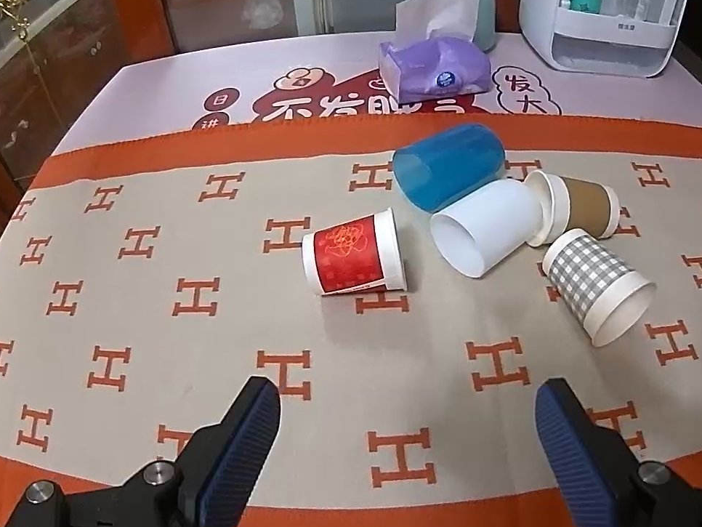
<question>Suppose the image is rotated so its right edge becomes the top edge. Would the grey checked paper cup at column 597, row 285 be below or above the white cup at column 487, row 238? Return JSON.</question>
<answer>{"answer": "above"}</answer>
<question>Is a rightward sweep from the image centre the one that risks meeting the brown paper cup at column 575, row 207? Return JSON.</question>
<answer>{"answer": "yes"}</answer>
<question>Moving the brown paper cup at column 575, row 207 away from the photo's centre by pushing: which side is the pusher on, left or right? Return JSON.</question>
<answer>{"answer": "left"}</answer>
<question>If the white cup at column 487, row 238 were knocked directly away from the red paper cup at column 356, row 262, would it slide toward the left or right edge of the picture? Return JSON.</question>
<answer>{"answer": "right"}</answer>
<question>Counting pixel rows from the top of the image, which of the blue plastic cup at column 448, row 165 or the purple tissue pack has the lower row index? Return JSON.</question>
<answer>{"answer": "the purple tissue pack"}</answer>
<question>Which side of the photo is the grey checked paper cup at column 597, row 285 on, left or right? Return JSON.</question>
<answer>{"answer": "right"}</answer>
